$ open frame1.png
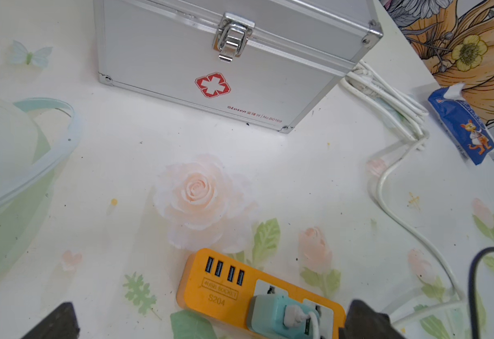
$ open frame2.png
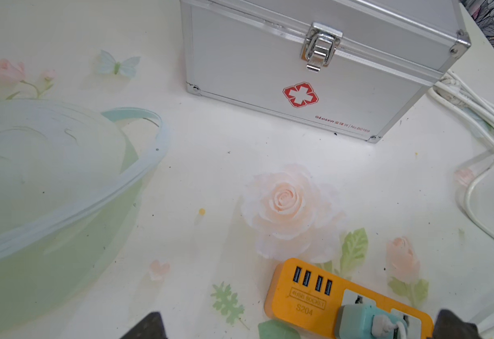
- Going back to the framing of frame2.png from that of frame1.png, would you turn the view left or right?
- left
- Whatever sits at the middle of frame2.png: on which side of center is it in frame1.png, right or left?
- left
